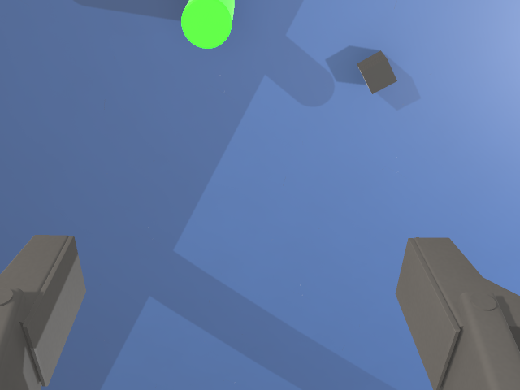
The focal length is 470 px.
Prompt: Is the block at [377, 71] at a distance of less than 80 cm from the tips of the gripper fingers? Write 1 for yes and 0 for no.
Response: 1

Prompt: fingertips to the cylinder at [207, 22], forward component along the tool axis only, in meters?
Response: About 0.269 m along the axis.

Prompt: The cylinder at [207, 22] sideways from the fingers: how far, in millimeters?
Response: I'd say 25 mm to the left.

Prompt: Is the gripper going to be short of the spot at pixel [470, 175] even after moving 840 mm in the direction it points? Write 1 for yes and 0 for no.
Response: 0

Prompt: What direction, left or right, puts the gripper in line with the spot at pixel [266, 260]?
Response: Right, that's it.

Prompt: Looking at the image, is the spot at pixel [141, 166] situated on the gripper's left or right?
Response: From what I can see, left.

